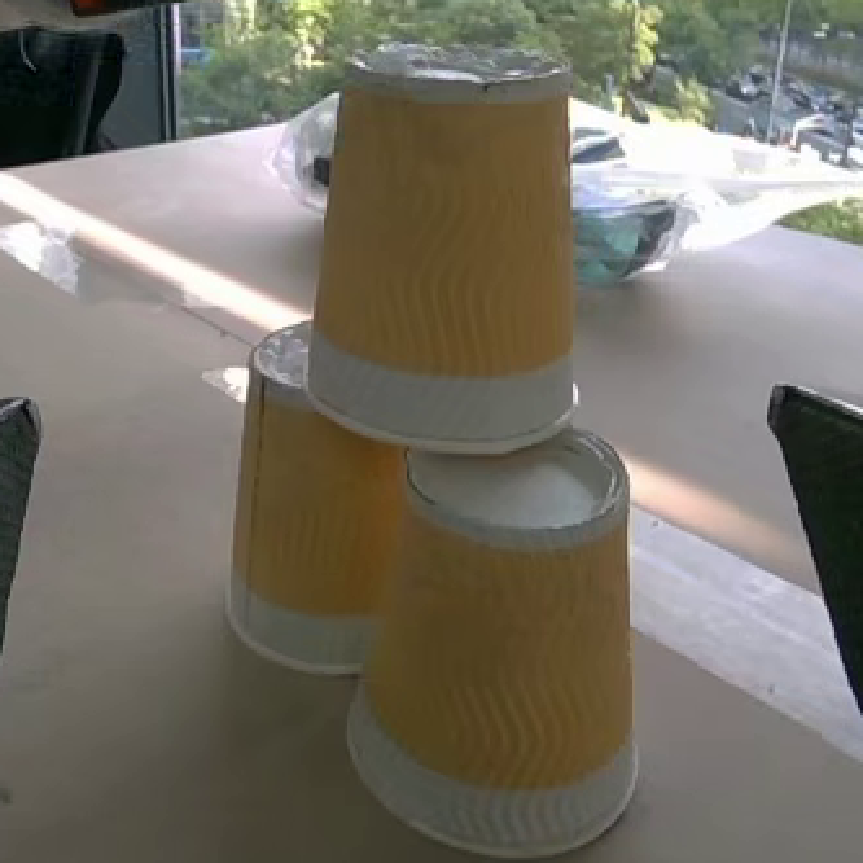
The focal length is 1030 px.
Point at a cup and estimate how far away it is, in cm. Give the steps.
Pixel: (493, 708)
Edge pixels: (483, 459), (495, 853)
Apparent size = √((495 − 483)² + (853 − 459)²) = 394 px
True size ≈ 8.9 cm
Depth = focal length × true size / apparent size = 1030 × 8.9 / 394 = 23.3 cm
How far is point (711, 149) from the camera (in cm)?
58.4
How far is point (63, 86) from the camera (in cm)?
116.3
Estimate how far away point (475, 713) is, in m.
0.234
